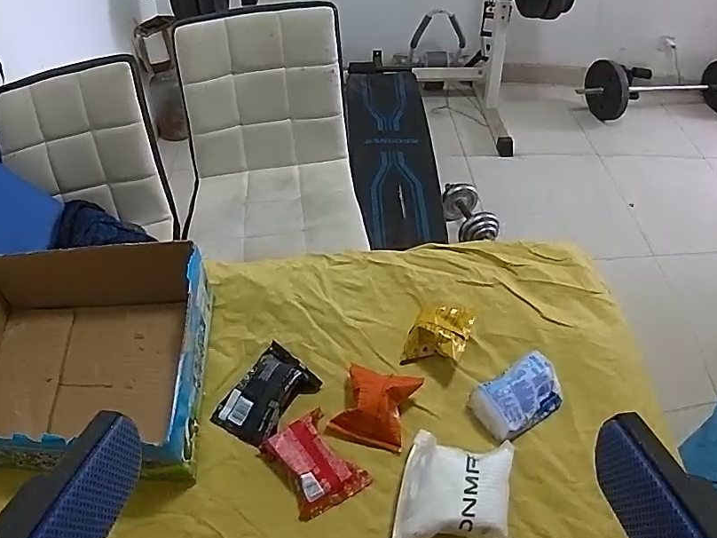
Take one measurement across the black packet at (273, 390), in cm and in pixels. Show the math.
True span ≈ 11.2 cm
Edges: (235, 436), (299, 361)
Span in pixels = √((299 − 235)² + (436 − 361)²) = 99 px
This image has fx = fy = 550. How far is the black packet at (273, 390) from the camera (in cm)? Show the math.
Distance = focal length × true span / span in pixels = 550 × 11.2 / 99 = 62.2 cm
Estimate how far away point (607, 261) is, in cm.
169.4
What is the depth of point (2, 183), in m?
0.938
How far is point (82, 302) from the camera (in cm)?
66.2
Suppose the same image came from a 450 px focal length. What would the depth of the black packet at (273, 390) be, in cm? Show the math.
Distance = focal length × true span / span in pixels = 450 × 11.2 / 99 = 50.9 cm
